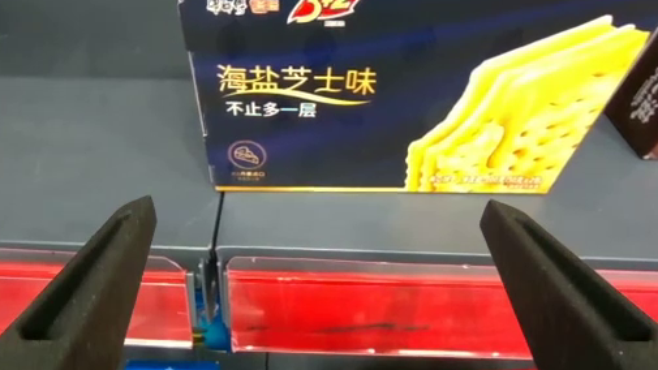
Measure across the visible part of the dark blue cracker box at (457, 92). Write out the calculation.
Actual span ≈ 16.3 cm
Edges: (196, 92), (614, 92)
Apparent span = 614 - 196 = 418 px
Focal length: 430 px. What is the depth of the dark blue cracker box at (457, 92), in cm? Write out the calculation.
Depth = focal length · actual span / apparent span = 430 · 16.3 / 418 = 16.8 cm
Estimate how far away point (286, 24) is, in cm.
14.5
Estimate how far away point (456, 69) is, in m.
0.16
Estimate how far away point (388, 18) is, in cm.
14.4
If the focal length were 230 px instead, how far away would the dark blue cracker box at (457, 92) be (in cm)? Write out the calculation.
Depth = focal length · actual span / apparent span = 230 · 16.3 / 418 = 9.0 cm
